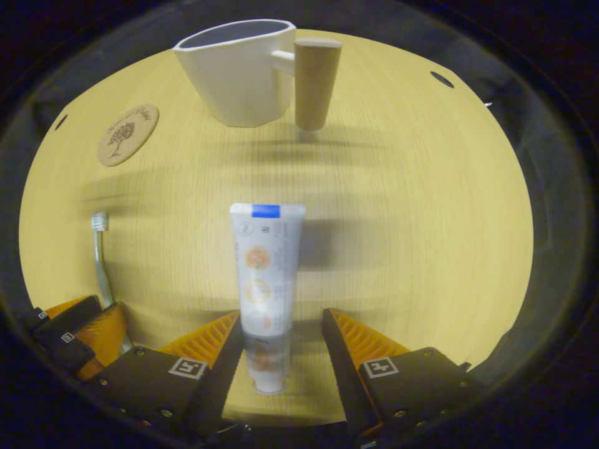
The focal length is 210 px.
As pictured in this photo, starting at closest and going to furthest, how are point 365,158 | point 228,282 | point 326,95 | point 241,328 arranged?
point 326,95 → point 241,328 → point 228,282 → point 365,158

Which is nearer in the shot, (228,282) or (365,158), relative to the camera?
(228,282)

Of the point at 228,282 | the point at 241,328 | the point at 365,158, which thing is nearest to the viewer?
the point at 241,328

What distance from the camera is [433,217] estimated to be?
0.152 metres

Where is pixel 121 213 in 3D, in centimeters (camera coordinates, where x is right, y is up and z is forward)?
(-15.2, 1.6, 12.8)

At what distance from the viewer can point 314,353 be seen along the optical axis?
0.128 metres

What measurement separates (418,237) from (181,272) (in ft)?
0.609

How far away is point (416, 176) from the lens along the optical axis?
15.7 centimetres

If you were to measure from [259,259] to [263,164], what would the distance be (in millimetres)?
85

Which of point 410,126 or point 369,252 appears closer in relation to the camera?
point 369,252

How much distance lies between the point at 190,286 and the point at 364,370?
0.127 metres

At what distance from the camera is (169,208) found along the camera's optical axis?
0.134 m

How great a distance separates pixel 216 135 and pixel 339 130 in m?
0.101

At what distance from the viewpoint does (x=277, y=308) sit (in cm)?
10.2

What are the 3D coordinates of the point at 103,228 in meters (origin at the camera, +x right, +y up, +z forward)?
(-0.173, 0.002, 0.121)

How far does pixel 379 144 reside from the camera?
0.158 m

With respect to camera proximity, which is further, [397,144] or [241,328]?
[397,144]

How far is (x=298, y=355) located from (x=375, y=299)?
7.6 centimetres

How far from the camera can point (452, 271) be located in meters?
0.148

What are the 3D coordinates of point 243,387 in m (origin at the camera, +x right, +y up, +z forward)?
(-0.044, -0.159, 0.117)

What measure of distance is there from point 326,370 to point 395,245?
12.8 centimetres

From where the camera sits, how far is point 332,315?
4.78 inches

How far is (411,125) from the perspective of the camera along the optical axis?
0.168m
